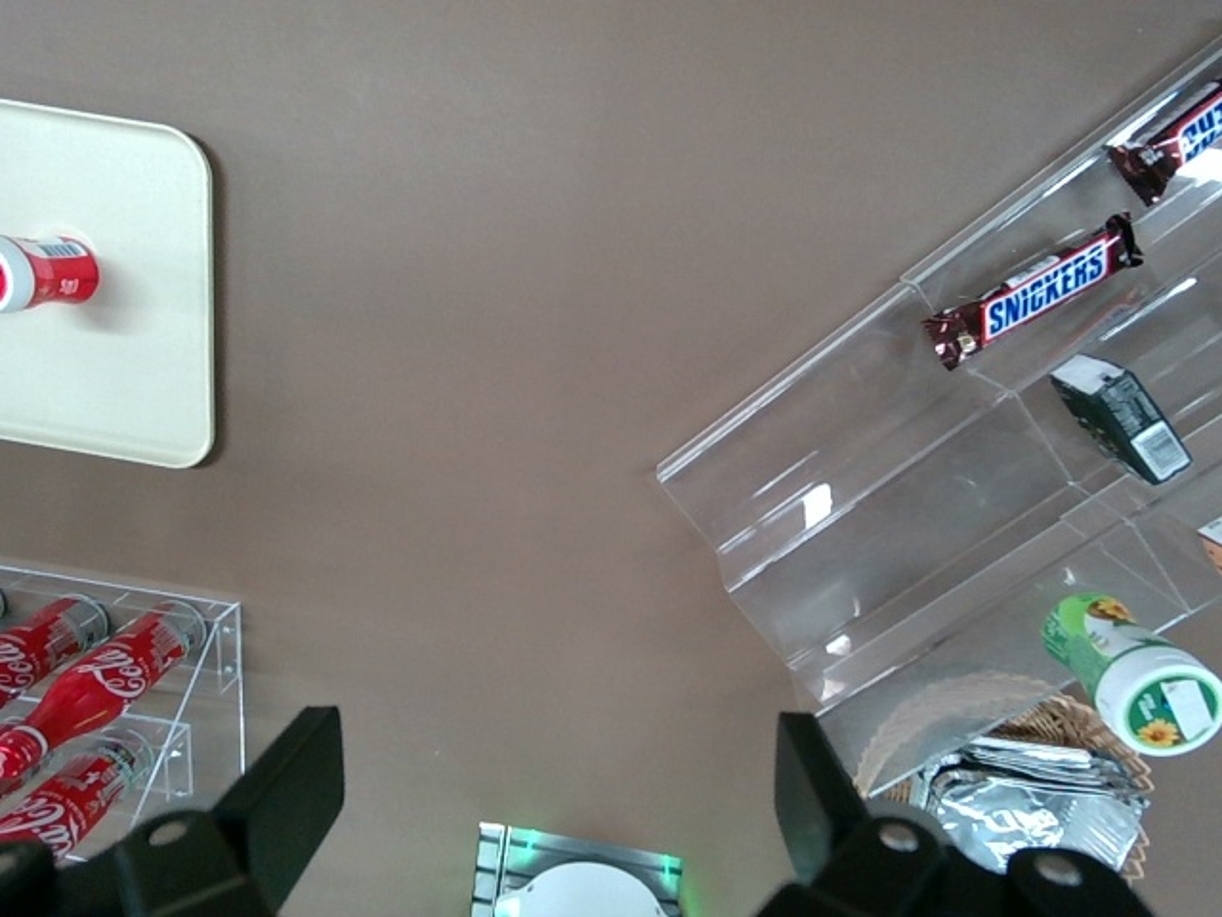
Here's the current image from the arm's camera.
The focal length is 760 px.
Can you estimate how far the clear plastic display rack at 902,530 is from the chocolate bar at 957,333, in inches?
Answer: About 6.9 inches.
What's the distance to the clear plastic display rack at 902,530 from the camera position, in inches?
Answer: About 23.8 inches.
